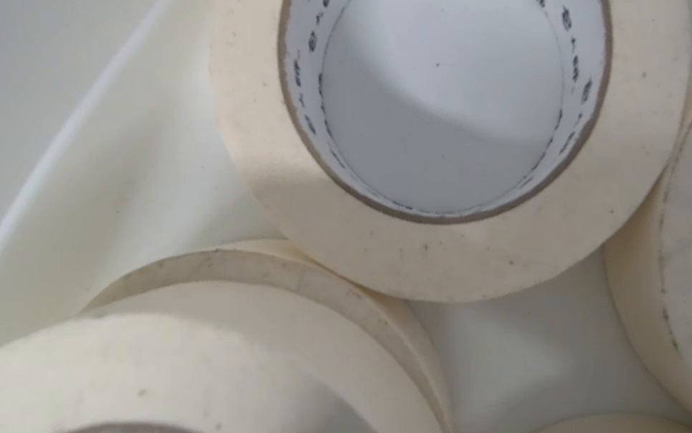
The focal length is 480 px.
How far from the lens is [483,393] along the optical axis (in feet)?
0.48

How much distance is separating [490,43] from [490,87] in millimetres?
13

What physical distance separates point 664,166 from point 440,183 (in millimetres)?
64

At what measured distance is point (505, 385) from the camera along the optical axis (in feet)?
0.48

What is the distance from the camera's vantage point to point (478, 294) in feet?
0.38

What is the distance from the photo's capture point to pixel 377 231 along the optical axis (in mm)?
120

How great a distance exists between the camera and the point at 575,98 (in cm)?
12.5

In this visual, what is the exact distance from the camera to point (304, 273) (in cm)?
11.8

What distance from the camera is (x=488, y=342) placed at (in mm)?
148

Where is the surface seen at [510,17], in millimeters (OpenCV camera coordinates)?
(53, -59, 147)

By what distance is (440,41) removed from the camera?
0.496ft

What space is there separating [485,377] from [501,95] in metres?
0.08

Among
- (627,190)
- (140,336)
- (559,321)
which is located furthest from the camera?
(559,321)

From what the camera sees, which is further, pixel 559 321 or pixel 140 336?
pixel 559 321

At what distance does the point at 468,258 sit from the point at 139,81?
0.386 ft

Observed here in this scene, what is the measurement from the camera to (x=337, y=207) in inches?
4.81

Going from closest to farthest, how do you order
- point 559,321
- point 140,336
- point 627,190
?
point 140,336 → point 627,190 → point 559,321

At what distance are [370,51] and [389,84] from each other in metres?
0.01

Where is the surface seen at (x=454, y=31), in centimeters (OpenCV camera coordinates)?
(3.6, -5.5, 15.0)

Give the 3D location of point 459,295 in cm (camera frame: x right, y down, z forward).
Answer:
(2.9, 1.8, 11.7)

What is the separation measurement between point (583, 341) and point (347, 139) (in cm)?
9.6

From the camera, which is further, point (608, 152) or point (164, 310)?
point (608, 152)
